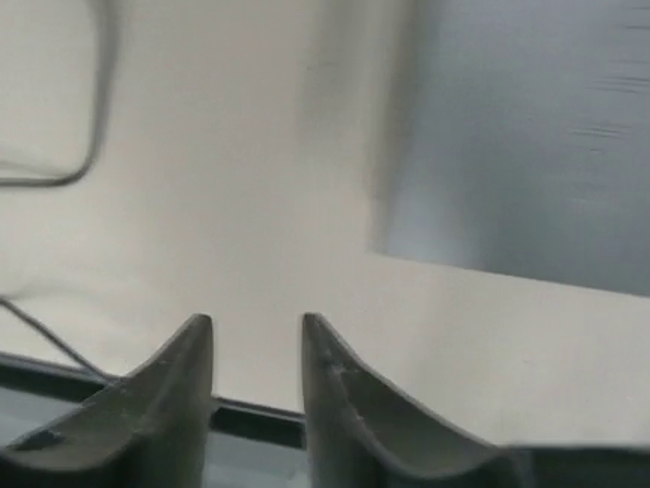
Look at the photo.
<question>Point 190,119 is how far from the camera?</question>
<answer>193 millimeters</answer>
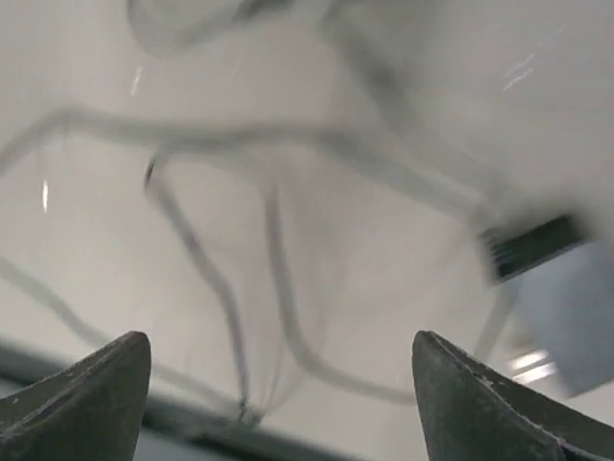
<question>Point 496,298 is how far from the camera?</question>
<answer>266 millimeters</answer>
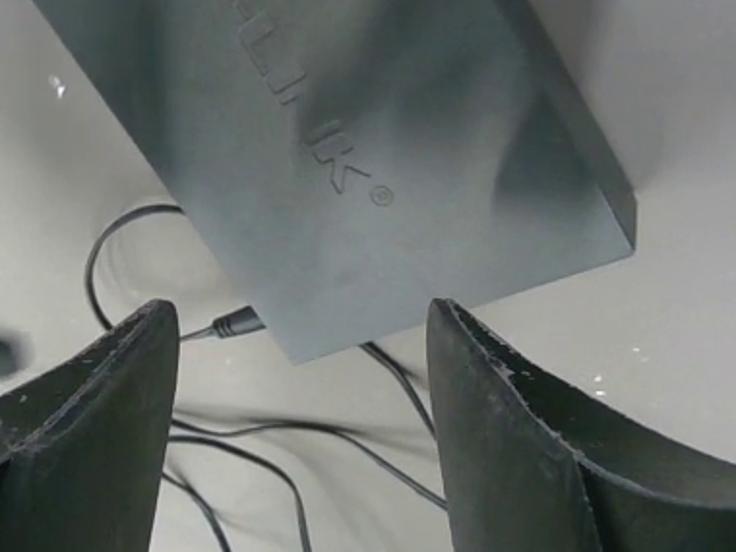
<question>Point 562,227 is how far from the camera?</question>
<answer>170 millimeters</answer>
